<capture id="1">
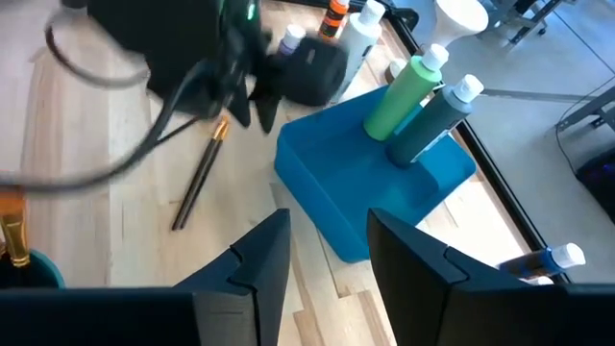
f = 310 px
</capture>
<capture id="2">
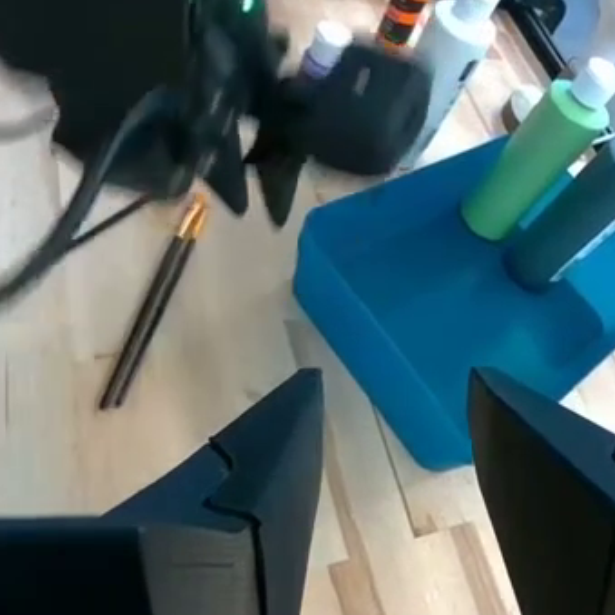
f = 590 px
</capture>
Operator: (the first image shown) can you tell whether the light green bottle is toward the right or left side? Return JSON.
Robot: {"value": "right"}
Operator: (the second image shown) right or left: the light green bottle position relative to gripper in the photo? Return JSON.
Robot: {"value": "right"}
